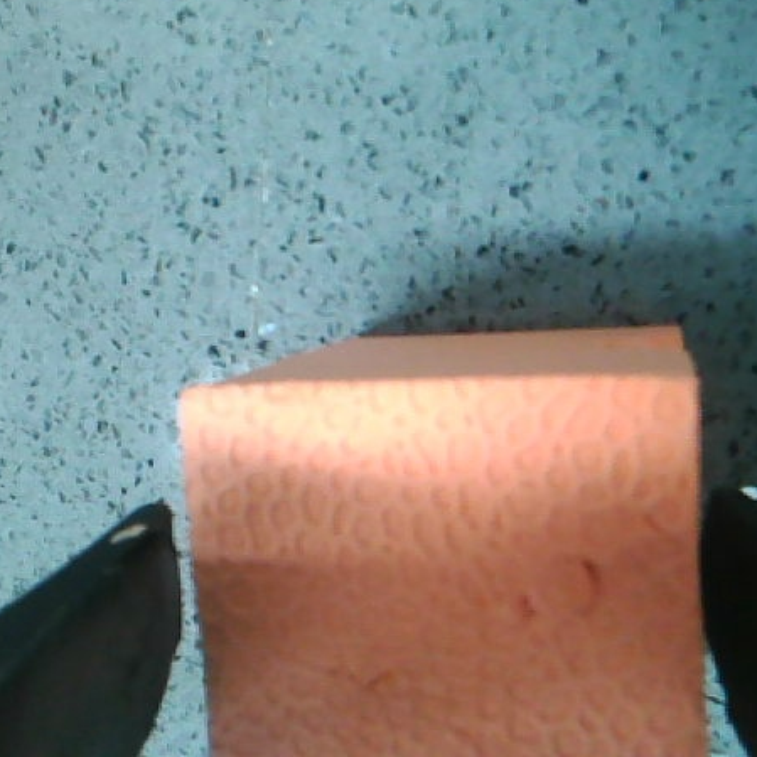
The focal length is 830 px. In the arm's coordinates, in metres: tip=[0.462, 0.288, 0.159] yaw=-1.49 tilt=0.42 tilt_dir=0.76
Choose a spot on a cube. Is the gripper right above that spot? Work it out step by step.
Cube: pixel (444, 536)
Spot straight below the gripper: (457, 560)
Error right in the image ≈ 0.006 m
Error up in the image ≈ 0.012 m
Image right, in the arm's axes = (cos(yaw), sin(yaw)) = (cos(-1.49), sin(-1.49)) = (0.081, -0.997)
Image up, in the arm's axes = (-sin(yaw), cos(yaw)) = (0.997, 0.081)
Move = error right · image right + error up · image up = 0.006 · (0.081, -0.997) + 0.012 · (0.997, 0.081) = (0.012, -0.005) m
Target = tip + move = (0.462, 0.288) + (0.012, -0.005) = (0.474, 0.283) m
Length of the move = √(0.012² + (-0.005)²) = 0.013 m
Lined up (within 0.02 m)? 0.013 < 0.02, so yes
